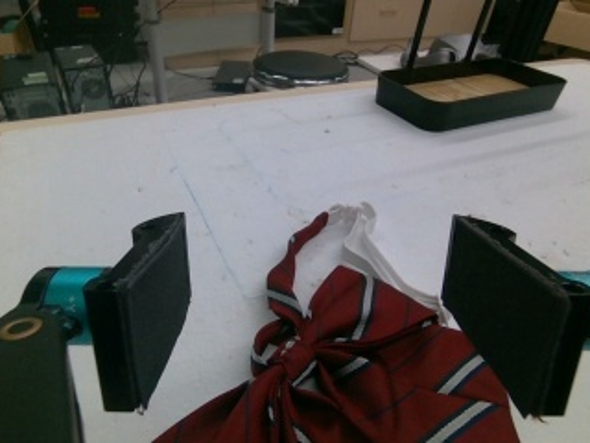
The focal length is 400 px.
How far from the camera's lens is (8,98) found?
1123mm

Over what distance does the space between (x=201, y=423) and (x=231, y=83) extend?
7.234 ft

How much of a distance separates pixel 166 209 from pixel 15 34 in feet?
7.343

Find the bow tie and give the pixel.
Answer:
(349, 368)

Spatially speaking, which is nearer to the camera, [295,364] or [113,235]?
[295,364]

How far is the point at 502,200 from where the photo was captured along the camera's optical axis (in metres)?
0.302

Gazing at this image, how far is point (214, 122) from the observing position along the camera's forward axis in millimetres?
373

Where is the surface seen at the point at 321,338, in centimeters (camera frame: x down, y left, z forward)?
(5.0, -1.1, 17.1)

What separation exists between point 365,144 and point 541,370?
0.303m

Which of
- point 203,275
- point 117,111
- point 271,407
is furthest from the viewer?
point 117,111

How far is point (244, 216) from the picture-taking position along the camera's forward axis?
0.848 feet

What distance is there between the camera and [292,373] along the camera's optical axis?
0.158 m

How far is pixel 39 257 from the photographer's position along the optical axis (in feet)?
0.700

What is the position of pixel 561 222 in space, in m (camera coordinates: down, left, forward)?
(0.001, -0.184, 0.284)

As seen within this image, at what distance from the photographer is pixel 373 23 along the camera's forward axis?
9.453ft

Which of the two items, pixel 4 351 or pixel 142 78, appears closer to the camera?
pixel 4 351

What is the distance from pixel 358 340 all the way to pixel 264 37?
6.536ft

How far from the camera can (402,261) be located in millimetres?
238
